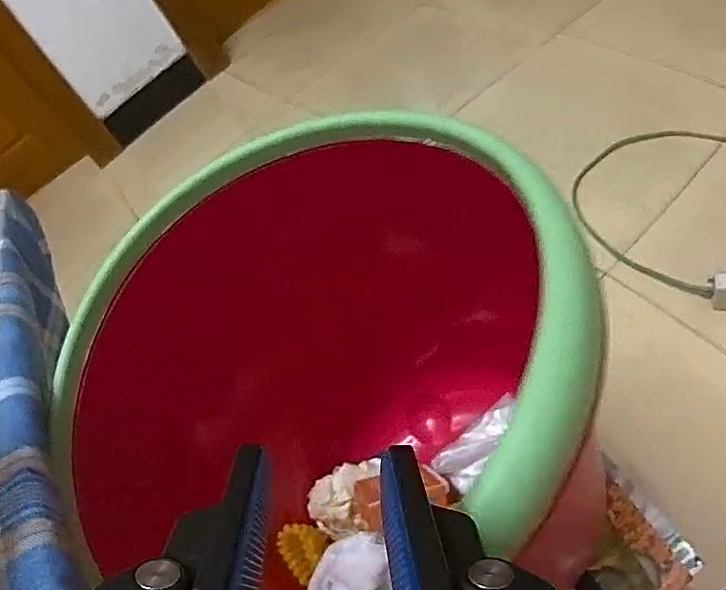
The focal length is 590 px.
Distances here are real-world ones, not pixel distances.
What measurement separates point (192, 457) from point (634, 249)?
69.3 centimetres

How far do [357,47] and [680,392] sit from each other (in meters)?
1.256

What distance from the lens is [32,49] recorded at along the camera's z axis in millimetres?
1427

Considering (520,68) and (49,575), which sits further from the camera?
(520,68)

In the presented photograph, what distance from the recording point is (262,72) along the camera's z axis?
1.661 metres

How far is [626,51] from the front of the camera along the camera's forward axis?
1070mm

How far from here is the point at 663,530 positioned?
1.058ft

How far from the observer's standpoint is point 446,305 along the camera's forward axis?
1.122ft

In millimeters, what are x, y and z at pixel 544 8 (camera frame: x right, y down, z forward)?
(458, -712, 1295)

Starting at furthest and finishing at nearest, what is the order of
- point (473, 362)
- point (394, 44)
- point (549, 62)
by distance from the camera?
1. point (394, 44)
2. point (549, 62)
3. point (473, 362)

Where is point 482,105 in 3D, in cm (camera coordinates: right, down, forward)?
(24.6, -38.6, 114.2)

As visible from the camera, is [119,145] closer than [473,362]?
No

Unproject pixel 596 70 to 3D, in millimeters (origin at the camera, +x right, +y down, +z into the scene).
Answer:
(478, -456, 1070)

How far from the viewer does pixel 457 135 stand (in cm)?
21.9

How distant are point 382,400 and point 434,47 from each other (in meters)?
1.180

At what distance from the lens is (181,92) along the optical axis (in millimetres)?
1774

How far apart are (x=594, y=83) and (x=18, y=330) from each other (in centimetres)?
109.8

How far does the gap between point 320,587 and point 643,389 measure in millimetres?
520

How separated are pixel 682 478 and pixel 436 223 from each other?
0.500m

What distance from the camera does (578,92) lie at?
41.24 inches

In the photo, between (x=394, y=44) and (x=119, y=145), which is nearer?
(x=394, y=44)

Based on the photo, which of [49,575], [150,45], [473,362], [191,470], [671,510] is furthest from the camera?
[150,45]

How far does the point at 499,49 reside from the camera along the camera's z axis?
4.103ft
